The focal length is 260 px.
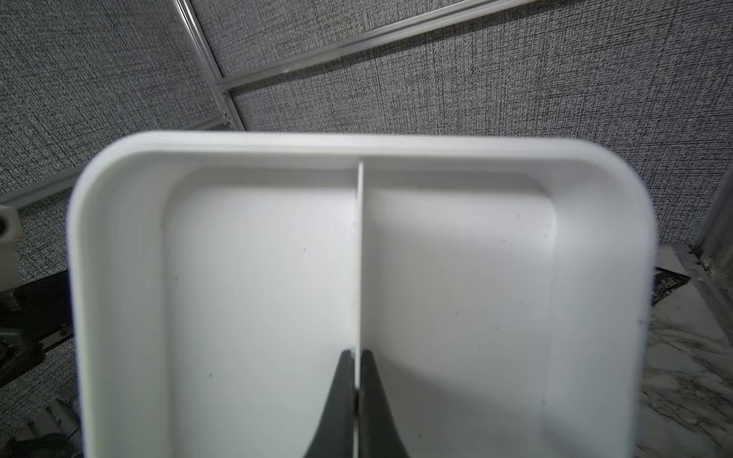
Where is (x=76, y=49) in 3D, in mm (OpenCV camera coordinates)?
(-657, -376, 596)

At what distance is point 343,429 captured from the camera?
0.061 metres

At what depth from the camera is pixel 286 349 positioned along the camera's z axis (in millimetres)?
103

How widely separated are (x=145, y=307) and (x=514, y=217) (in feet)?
0.461

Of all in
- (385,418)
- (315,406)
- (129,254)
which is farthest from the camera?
(315,406)

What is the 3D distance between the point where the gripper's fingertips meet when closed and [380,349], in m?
0.016

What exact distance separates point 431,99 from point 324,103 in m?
0.311

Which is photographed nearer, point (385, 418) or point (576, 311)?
point (385, 418)

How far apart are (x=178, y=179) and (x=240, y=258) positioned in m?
0.035

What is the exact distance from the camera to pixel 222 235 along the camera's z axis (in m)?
0.098

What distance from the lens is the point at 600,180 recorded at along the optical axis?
3.20 inches

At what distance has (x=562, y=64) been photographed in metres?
0.454

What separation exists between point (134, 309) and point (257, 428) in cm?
6.5

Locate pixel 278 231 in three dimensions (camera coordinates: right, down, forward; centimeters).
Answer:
(-3.0, 0.3, 9.9)

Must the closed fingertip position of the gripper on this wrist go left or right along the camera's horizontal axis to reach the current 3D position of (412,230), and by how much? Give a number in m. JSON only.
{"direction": "right", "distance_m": 0.021}

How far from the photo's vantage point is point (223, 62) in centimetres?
86.4

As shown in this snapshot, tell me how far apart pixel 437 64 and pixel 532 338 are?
22.96 inches

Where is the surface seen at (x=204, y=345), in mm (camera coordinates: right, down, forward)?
(-60, 45, 101)

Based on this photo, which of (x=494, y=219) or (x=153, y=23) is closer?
(x=494, y=219)

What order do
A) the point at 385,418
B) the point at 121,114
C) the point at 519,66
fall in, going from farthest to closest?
1. the point at 121,114
2. the point at 519,66
3. the point at 385,418

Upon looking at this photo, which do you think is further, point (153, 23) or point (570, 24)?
point (153, 23)

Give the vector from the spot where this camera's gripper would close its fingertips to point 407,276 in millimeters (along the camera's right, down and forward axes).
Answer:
(20, -30, 10)

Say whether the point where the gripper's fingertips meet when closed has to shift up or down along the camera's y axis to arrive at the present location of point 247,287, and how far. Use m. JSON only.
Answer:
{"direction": "up", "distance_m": 0.027}

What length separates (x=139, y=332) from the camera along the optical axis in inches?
3.52

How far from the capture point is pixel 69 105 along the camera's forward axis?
1.936ft

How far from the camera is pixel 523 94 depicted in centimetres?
50.3

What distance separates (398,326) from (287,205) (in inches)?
2.57
